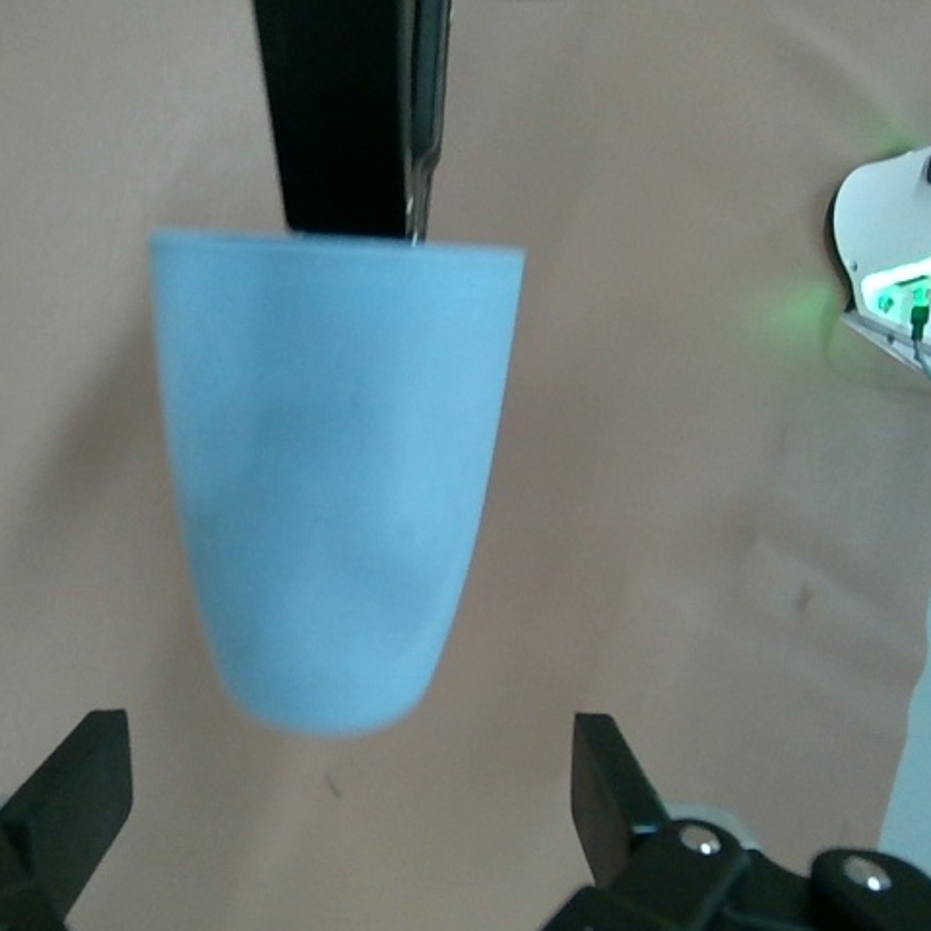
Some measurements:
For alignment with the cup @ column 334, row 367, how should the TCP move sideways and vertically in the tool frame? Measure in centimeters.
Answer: left by 0.5; up by 8.6
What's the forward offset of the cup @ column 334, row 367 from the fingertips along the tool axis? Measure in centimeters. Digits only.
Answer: 2.2
